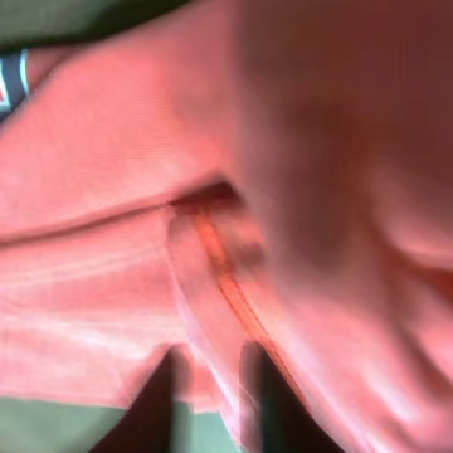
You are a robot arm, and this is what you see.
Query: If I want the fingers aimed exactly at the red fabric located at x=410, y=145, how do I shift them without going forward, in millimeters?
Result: 47 mm to the right; 48 mm up
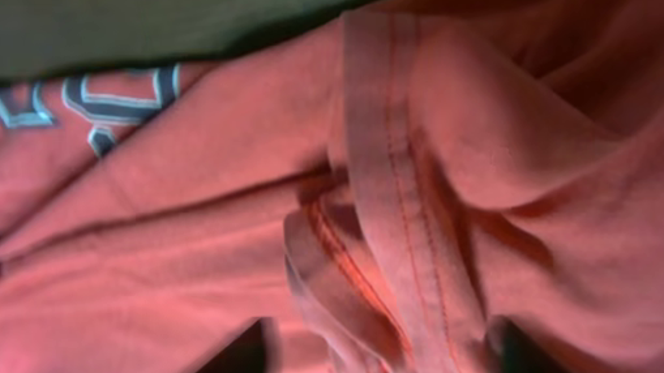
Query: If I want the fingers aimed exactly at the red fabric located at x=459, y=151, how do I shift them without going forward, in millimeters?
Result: 21 mm to the right; 33 mm up
